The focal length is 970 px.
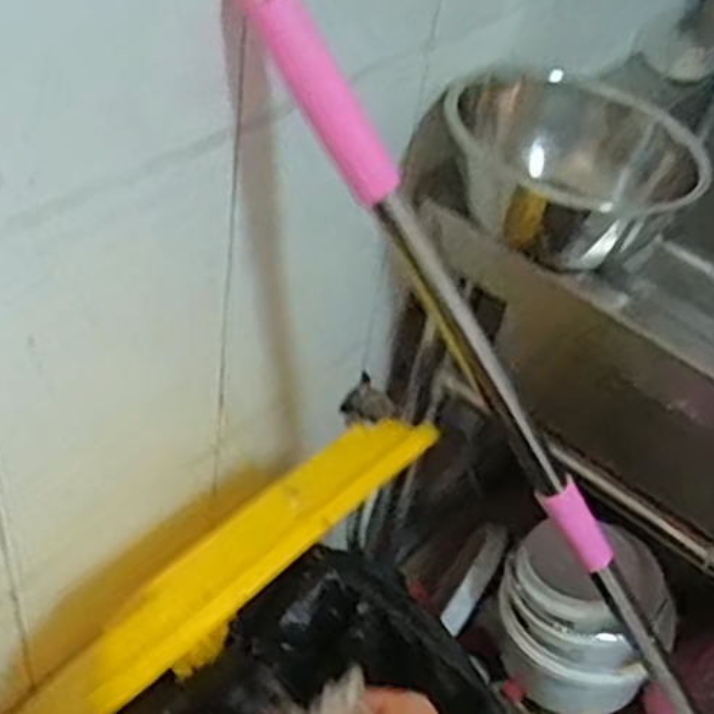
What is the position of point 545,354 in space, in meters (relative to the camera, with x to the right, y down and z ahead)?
(0.169, -0.002, 0.860)

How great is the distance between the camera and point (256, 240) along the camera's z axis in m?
0.69

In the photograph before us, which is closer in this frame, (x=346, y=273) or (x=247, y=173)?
(x=247, y=173)

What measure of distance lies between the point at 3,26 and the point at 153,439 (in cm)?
34.5

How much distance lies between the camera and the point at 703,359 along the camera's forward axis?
2.329 feet

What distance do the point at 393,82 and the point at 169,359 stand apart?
275 millimetres

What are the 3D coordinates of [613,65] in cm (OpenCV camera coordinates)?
(27.5, -30.9, 104.7)

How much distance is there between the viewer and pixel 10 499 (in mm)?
638

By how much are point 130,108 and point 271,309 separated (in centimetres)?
24.8

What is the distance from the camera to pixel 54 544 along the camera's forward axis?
712 mm

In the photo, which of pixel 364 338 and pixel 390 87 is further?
pixel 364 338

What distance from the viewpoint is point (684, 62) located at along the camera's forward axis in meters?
1.02

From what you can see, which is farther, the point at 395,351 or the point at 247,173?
the point at 395,351

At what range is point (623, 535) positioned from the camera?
1118 millimetres

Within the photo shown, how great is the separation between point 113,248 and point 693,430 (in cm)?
46.3

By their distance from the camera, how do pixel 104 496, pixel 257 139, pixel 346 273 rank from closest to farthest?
1. pixel 257 139
2. pixel 104 496
3. pixel 346 273

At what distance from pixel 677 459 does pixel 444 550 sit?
1.685 ft

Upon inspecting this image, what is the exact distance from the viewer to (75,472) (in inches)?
26.95

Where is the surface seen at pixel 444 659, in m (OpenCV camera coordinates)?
(0.086, 0.296, 0.922)

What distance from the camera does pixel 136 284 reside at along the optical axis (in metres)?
0.63

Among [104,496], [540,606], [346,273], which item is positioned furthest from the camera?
[540,606]

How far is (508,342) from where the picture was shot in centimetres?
89.9

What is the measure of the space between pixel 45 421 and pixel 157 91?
0.22 m
